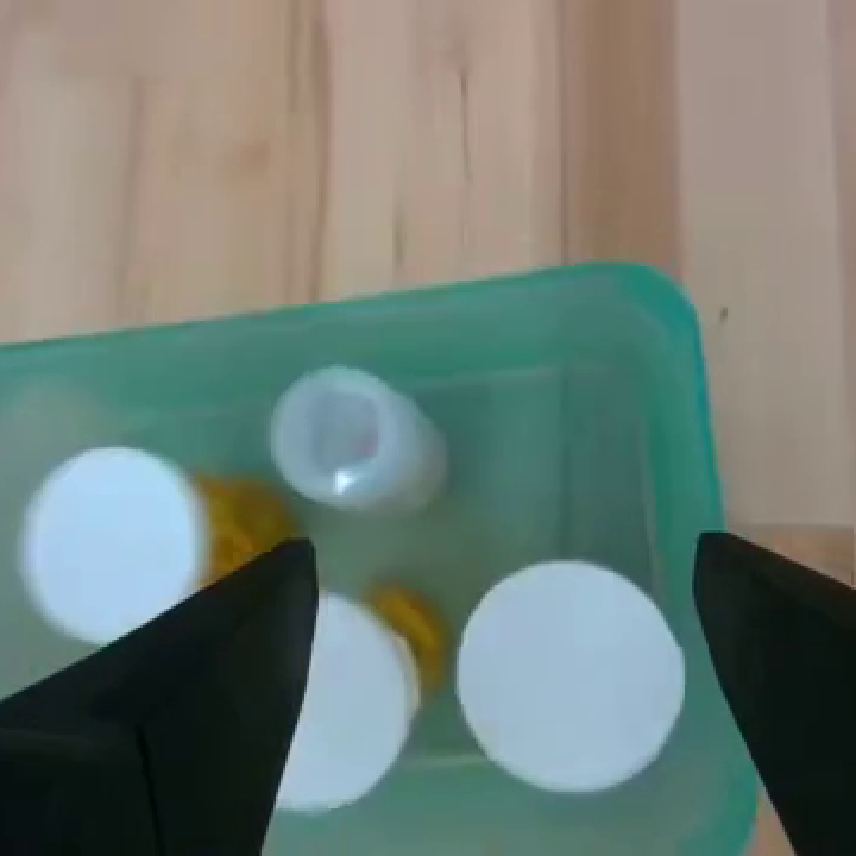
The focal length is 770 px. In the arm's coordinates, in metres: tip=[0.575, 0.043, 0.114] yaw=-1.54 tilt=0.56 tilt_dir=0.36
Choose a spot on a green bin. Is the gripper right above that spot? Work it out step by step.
Green bin: pixel (662, 357)
Spot straight below the gripper: (528, 573)
Error right in the picture ≈ 0.035 m
Error up in the picture ≈ 0.062 m
Picture right, in the arm's axes = (cos(yaw), sin(yaw)) = (cos(-1.54), sin(-1.54)) = (0.031, -1.000)
Picture up, in the arm's axes = (-sin(yaw), cos(yaw)) = (1.000, 0.031)
Move = error right · picture right + error up · picture up = 0.035 · (0.031, -1.000) + 0.062 · (1.000, 0.031) = (0.063, -0.033) m
Goal = tip + move = (0.575, 0.043) + (0.063, -0.033) = (0.638, 0.010) m
Distance to move = √(0.063² + (-0.033)²) = 0.071 m
Lined up (within 0.02 m)? 0.071 ≥ 0.02, so no
